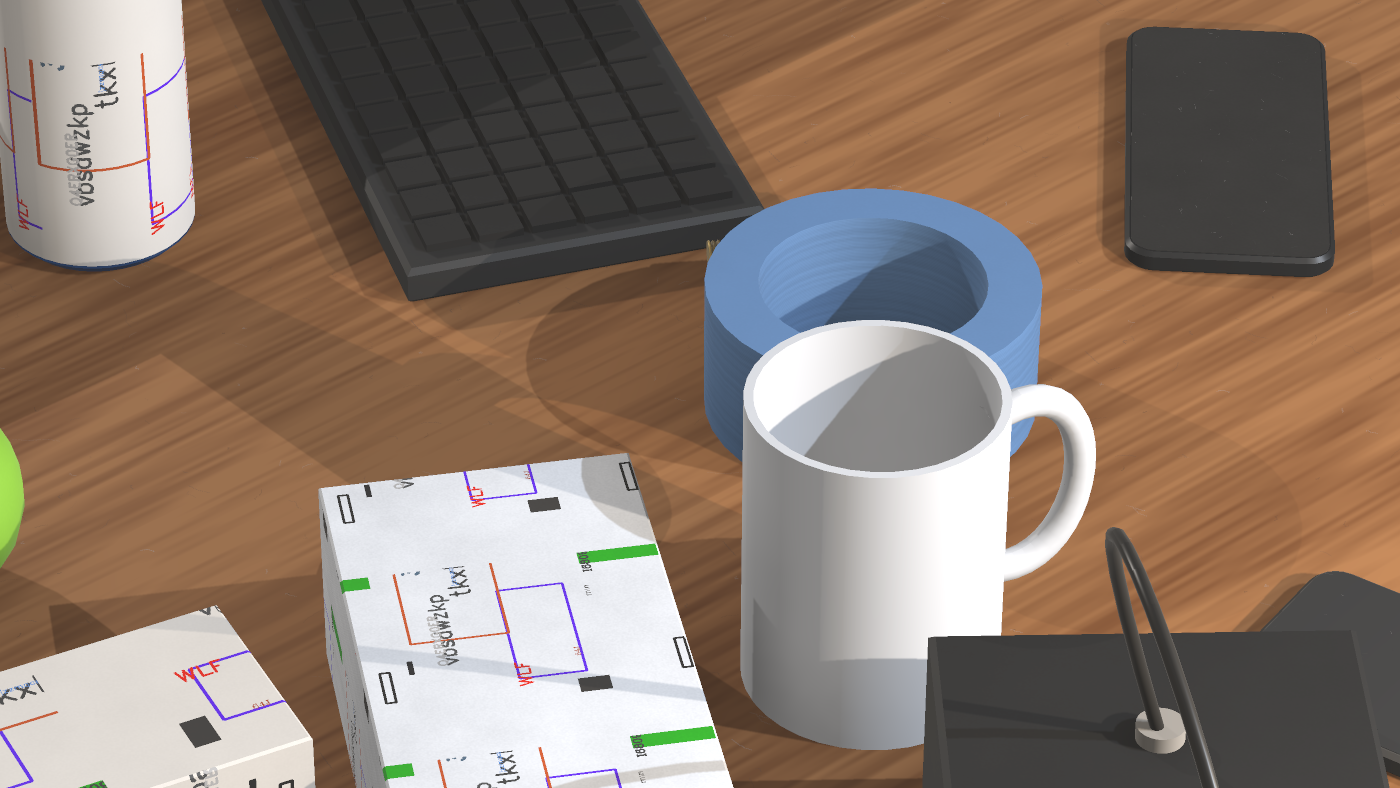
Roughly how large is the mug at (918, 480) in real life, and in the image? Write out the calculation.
Physical span ~ 12.9 cm
Edges: (915, 745), (920, 325)
Span in the image = sqrt((920 - 915)**2 + (745 - 325)**2) = 420 px
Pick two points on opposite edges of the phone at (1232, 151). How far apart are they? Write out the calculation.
Physical span ~ 7.3 cm
Edges: (1125, 150), (1329, 152)
Span in the image = sqrt((1329 - 1125)**2 + (152 - 150)**2) = 204 px
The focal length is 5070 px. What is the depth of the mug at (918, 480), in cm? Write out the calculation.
Depth = focal length * physical span / span in the image = 5070 * 12.9 / 420 = 155.7 cm
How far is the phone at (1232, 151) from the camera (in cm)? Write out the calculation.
Depth = focal length * physical span / span in the image = 5070 * 7.3 / 204 = 181.4 cm
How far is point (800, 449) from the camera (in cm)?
157.4
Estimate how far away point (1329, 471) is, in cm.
167.0
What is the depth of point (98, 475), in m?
1.665
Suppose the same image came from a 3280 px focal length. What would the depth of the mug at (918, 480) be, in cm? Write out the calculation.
Depth = focal length * physical span / span in the image = 3280 * 12.9 / 420 = 100.7 cm
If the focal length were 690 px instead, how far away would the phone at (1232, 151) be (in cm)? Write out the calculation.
Depth = focal length * physical span / span in the image = 690 * 7.3 / 204 = 24.7 cm
